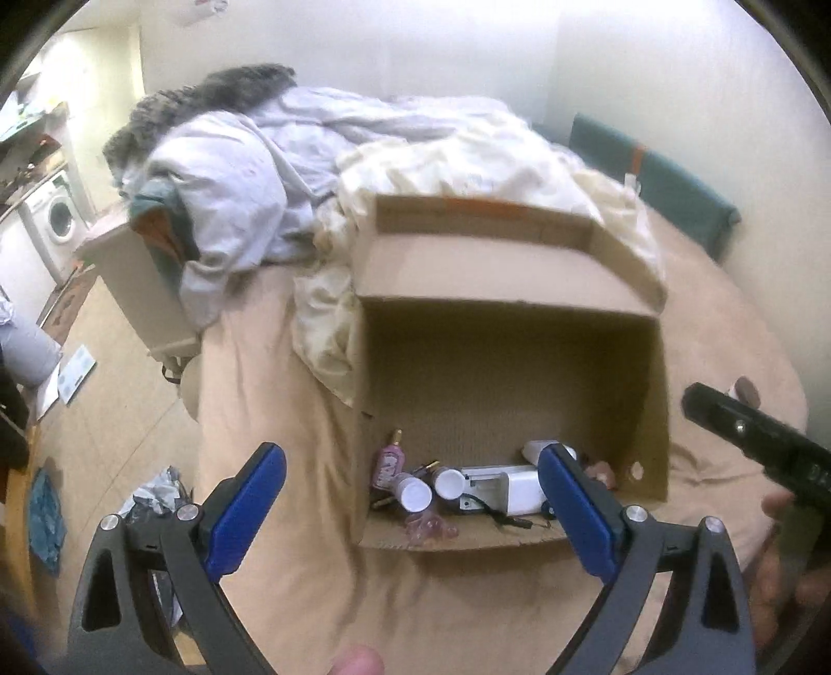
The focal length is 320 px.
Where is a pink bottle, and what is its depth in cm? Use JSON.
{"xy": [390, 458], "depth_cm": 28.9}
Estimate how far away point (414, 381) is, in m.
0.322
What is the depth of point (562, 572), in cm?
23.5
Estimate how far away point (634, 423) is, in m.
0.270
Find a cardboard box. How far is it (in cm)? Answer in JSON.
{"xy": [506, 326], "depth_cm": 28.6}
